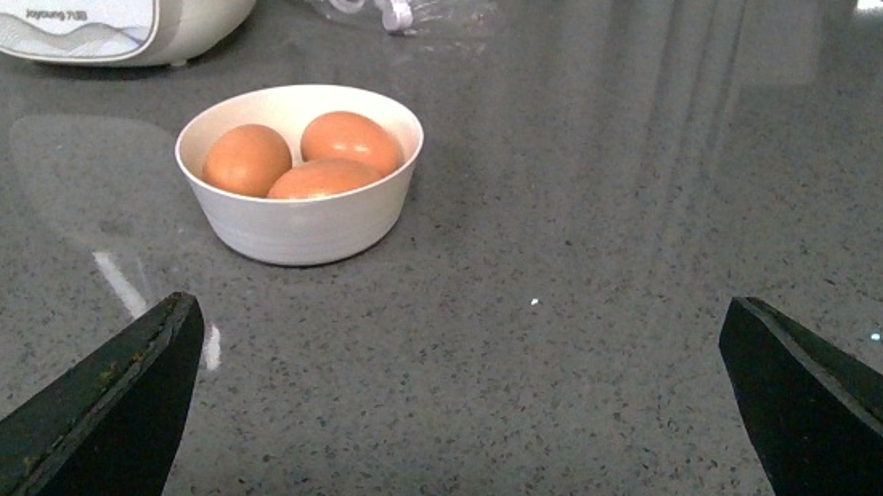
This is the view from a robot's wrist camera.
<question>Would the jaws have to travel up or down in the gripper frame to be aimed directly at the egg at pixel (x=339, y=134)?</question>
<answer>Down.</answer>
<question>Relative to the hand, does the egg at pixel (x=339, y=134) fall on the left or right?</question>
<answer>Left.</answer>
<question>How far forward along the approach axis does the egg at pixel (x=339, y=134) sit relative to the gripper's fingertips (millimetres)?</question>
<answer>217 mm.</answer>
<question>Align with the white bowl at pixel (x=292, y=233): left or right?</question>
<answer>Left.</answer>
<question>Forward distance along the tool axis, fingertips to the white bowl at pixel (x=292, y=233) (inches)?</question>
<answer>5.9 in.</answer>
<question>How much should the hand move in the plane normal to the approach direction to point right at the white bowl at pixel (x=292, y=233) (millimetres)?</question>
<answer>Left: 54 mm / down: 93 mm.</answer>
